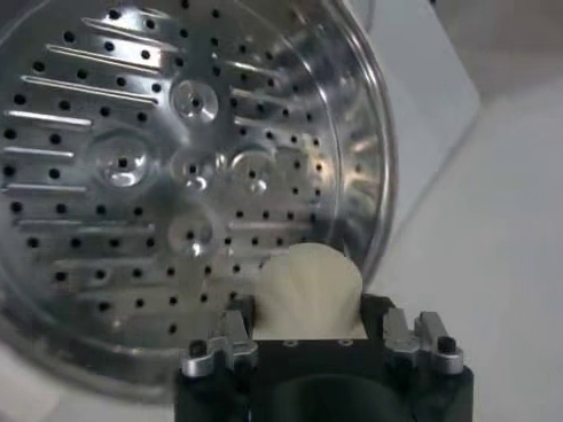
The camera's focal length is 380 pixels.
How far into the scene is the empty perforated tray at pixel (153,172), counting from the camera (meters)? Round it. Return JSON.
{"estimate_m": 0.29}

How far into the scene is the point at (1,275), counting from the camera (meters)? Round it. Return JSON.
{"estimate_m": 0.24}

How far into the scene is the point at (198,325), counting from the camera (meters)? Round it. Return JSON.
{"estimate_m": 0.31}

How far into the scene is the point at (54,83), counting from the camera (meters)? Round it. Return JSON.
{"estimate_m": 0.26}

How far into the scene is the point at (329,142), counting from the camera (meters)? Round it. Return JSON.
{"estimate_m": 0.35}

